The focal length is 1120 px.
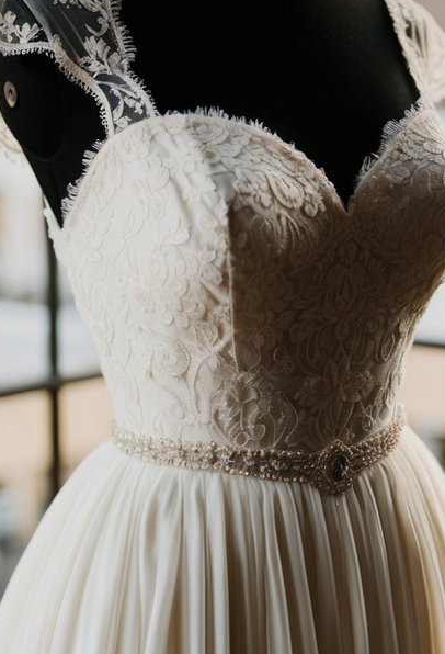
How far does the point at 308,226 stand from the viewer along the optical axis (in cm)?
108

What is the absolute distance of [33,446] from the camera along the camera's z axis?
194 cm

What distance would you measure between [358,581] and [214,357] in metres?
0.27

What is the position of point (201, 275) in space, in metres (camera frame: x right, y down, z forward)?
(-0.02, -0.05, 1.05)

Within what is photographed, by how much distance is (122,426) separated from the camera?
120cm

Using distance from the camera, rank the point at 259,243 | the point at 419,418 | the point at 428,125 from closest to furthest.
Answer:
1. the point at 259,243
2. the point at 428,125
3. the point at 419,418

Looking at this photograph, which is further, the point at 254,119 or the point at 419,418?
the point at 419,418

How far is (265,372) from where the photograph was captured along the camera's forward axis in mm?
1109

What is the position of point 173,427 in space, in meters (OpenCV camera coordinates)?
(-0.05, 0.10, 1.14)

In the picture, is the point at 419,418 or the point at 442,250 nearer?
the point at 442,250

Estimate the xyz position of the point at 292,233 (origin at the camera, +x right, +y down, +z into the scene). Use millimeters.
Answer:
(67, -90, 1070)

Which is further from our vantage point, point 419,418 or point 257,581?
point 419,418

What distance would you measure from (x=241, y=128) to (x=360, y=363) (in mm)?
274

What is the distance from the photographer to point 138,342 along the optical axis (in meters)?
1.13

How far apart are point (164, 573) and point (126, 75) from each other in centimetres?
48

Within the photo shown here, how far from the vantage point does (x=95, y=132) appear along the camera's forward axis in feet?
3.68

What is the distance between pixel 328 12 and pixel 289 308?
1.19 feet

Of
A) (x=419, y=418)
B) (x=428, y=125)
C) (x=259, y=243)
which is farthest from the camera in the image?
(x=419, y=418)

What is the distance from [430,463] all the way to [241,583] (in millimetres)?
315

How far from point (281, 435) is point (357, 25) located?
48cm

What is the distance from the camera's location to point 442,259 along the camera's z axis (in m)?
1.21

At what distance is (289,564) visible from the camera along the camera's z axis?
3.59ft

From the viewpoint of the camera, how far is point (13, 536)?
206 centimetres
